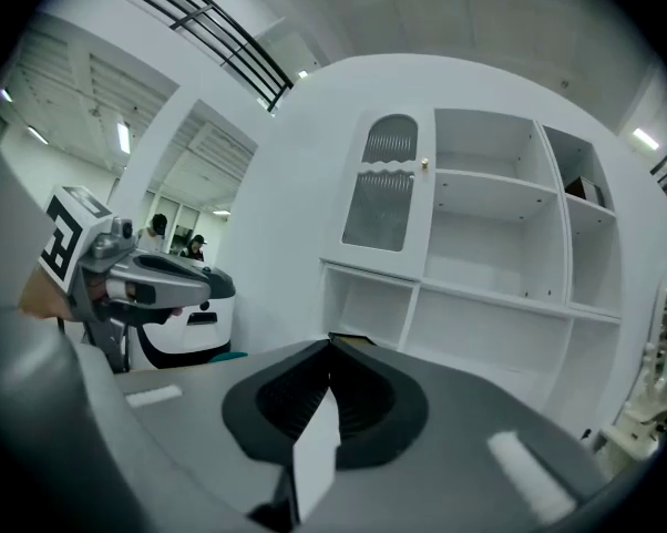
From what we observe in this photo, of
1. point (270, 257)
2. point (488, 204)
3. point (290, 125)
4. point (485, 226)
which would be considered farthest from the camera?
point (290, 125)

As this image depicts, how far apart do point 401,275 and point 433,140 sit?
1.597 ft

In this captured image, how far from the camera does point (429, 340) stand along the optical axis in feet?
1.960

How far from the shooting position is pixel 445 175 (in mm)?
434

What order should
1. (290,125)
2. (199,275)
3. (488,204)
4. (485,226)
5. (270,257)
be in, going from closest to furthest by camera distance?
1. (199,275)
2. (488,204)
3. (485,226)
4. (270,257)
5. (290,125)

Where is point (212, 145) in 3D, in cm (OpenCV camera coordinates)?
(-178.0, -174.4, 179.9)

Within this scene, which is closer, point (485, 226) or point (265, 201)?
point (485, 226)

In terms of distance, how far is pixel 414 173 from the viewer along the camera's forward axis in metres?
0.461

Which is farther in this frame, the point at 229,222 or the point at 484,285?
the point at 229,222

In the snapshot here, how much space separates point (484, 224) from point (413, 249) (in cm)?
45.5

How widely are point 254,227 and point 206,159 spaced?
2.305 metres

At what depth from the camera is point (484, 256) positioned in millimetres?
542

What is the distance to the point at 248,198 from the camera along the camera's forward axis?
1414 millimetres

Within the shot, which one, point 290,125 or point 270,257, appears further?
point 290,125

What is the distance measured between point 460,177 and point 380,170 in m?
0.267

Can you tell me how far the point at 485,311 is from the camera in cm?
51.1

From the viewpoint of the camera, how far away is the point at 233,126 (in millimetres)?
1279

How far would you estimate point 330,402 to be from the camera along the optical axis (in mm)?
595

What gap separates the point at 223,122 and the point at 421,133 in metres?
1.919

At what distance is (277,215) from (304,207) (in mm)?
246

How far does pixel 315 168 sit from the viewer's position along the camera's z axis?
3.394ft

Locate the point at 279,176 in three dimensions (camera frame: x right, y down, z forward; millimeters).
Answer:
(-437, -724, 1224)

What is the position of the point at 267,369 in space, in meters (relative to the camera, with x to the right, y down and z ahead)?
(-0.031, 0.049, 0.071)
